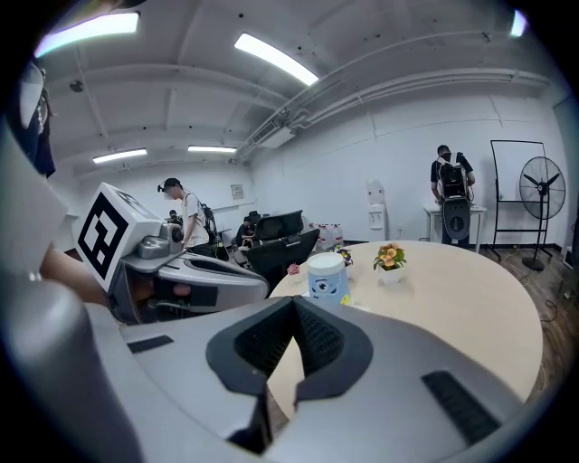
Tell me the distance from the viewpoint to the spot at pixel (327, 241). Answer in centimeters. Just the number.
299

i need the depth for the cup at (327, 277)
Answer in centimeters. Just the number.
17

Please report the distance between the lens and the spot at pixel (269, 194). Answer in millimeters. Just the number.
4489

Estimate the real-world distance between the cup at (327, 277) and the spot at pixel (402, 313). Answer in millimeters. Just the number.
329

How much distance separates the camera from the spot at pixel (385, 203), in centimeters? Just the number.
224

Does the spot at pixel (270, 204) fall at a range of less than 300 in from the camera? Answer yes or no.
yes

